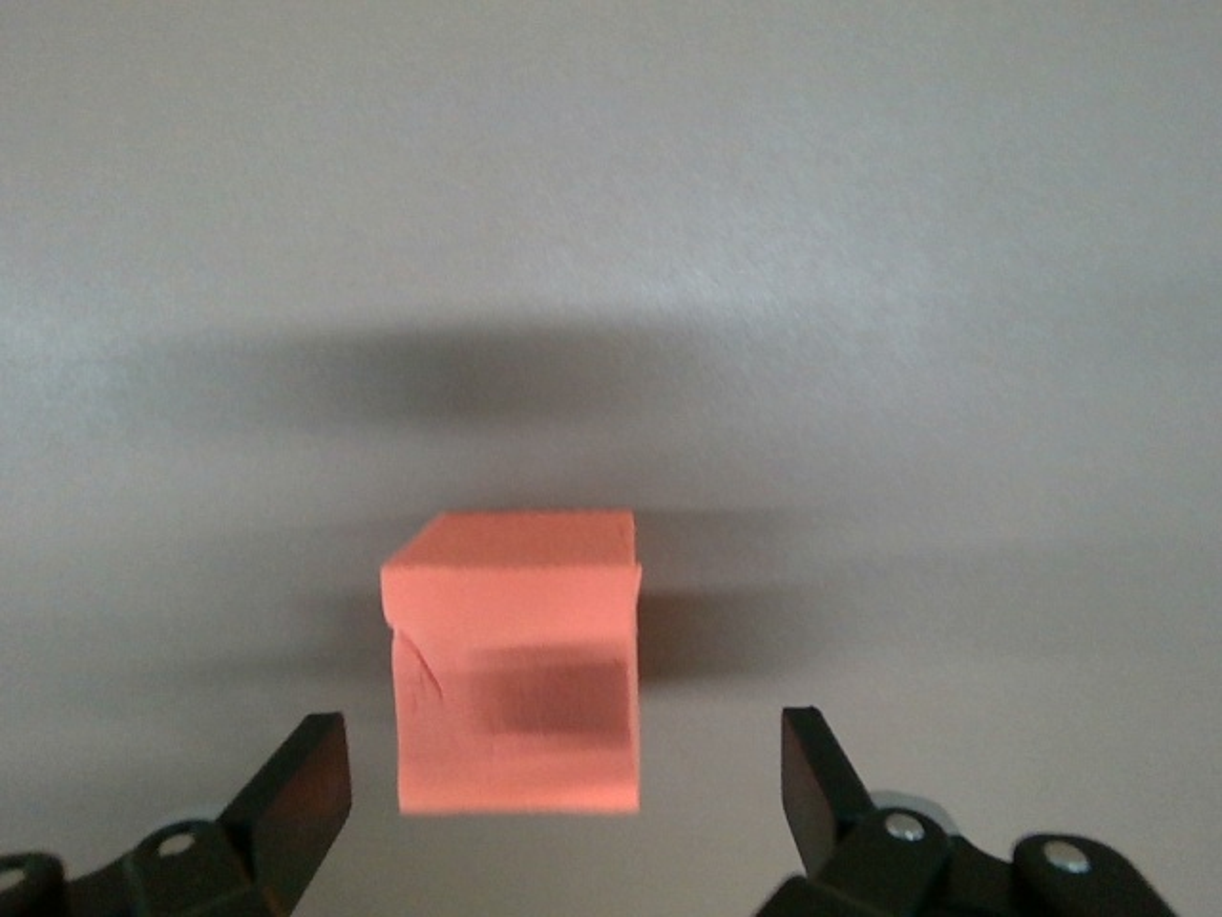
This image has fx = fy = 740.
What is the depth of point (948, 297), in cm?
21.2
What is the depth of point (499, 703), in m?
0.18
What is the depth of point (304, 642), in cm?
23.1
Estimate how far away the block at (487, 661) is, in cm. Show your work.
True span ≈ 5.9 cm
Endpoints: (394, 661), (636, 661)
Apparent span = 636 - 394 = 242 px
Distance from the camera = focal length × true span / apparent span = 740 × 5.9 / 242 = 18.0 cm
